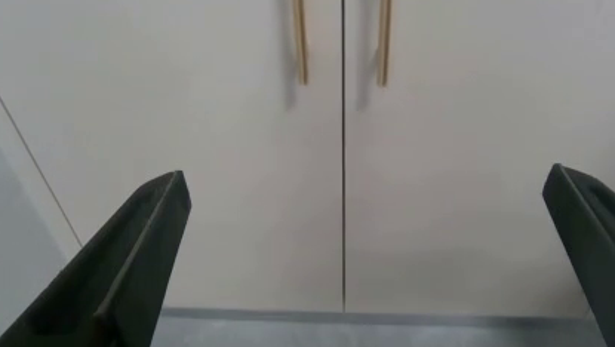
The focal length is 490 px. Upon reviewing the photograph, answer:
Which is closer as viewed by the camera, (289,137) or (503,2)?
(503,2)

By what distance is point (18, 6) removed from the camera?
498 millimetres

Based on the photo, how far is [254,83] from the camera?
529mm

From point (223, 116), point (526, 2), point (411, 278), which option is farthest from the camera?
point (411, 278)

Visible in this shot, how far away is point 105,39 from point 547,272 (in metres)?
0.654

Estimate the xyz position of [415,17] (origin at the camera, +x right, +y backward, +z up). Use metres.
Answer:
(0.103, -0.466, 0.149)

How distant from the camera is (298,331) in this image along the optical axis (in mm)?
879

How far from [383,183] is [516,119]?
0.173m

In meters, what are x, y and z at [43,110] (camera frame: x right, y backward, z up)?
(-0.307, -0.576, 0.072)

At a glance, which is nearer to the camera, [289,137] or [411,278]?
[289,137]

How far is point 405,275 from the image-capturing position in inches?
28.33

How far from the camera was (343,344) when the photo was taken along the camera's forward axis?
33.57 inches

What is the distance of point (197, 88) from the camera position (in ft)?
1.770

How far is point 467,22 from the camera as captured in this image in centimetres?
46.6

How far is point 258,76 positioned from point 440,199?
27.7 cm

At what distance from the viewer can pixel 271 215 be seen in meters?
0.658

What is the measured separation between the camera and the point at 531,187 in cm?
58.8

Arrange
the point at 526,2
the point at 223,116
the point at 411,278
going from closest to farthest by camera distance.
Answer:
the point at 526,2 < the point at 223,116 < the point at 411,278

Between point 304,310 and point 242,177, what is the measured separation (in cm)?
29.5

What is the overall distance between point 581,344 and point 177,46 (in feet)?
2.722

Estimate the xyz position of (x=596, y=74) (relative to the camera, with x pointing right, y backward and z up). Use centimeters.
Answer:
(29.7, -48.7, 10.2)

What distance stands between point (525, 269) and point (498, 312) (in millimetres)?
113

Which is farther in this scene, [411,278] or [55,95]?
[411,278]
